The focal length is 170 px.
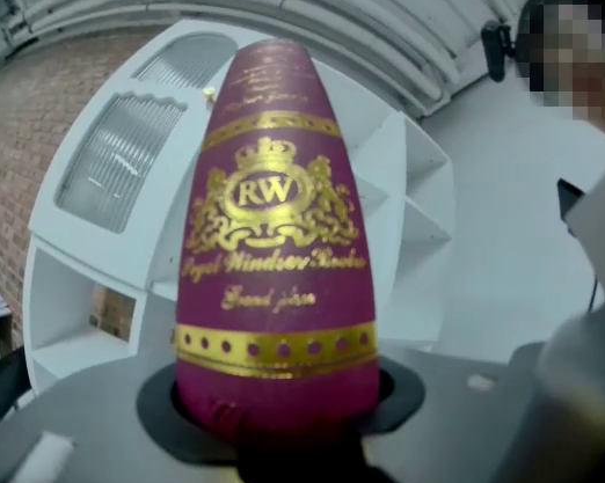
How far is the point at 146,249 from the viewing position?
184mm

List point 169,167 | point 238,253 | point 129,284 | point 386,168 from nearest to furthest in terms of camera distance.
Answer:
1. point 238,253
2. point 129,284
3. point 169,167
4. point 386,168

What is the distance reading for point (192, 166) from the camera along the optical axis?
0.748ft

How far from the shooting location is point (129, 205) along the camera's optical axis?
181 mm

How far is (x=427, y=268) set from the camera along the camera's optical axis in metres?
0.526

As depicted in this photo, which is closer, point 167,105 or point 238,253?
point 238,253

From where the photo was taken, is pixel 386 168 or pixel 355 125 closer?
pixel 386 168

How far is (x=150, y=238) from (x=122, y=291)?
0.098 metres

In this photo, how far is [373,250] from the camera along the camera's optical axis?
396 millimetres

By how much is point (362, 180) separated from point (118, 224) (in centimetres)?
45.4

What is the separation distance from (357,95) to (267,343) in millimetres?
645

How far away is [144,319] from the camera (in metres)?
0.185

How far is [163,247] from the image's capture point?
8.36 inches

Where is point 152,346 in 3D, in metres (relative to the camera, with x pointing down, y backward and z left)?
(0.203, -0.227, 0.280)

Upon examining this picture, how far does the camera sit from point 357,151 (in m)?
0.609

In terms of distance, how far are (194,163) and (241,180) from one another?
0.256 metres

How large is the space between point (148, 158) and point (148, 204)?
0.272 ft

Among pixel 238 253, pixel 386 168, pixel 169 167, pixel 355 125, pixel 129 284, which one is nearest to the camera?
pixel 238 253

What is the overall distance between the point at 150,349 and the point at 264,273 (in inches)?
14.57

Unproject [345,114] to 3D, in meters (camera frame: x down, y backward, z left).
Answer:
(-0.426, -0.515, -0.155)

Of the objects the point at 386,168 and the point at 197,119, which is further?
the point at 386,168

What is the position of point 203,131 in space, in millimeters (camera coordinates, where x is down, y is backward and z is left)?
(-181, -228, 154)

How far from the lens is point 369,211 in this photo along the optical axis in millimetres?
452
